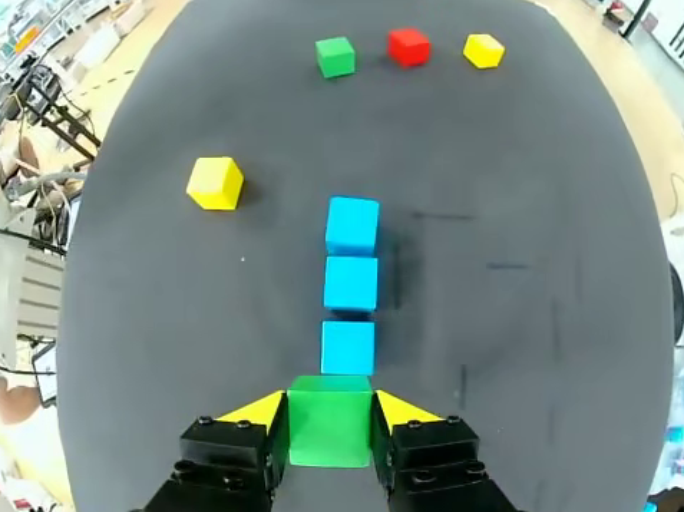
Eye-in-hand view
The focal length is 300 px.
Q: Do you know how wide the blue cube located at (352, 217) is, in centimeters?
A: 3.1 centimeters.
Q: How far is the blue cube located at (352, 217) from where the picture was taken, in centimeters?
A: 18.3 centimeters.
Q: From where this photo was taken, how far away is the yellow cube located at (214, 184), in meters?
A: 0.193 meters.
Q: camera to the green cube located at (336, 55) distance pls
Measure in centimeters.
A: 21.8 centimeters.
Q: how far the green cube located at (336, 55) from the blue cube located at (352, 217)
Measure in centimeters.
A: 17.1 centimeters.
